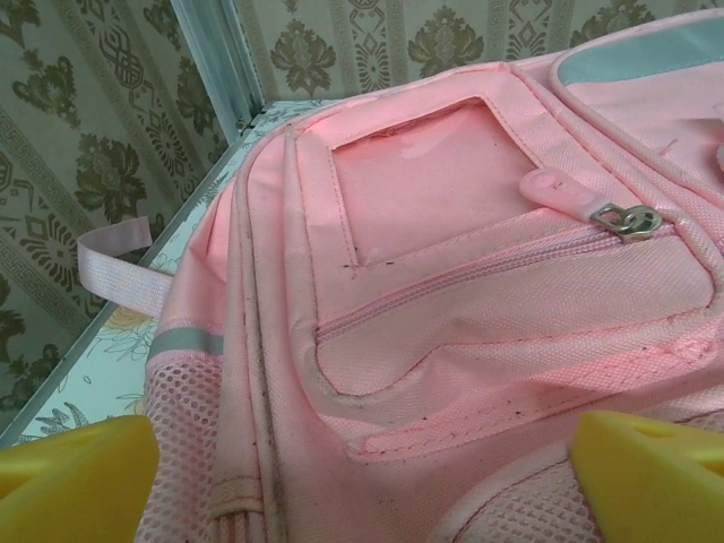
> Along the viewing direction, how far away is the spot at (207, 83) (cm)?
Approximately 43.5cm.
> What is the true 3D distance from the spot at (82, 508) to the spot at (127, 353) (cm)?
Looks like 18.5cm.
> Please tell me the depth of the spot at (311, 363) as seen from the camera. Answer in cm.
Roughly 11.3cm.
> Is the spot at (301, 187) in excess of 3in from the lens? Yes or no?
Yes
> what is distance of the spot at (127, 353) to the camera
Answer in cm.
The depth is 23.7cm.
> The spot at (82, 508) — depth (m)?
Its depth is about 0.072m.
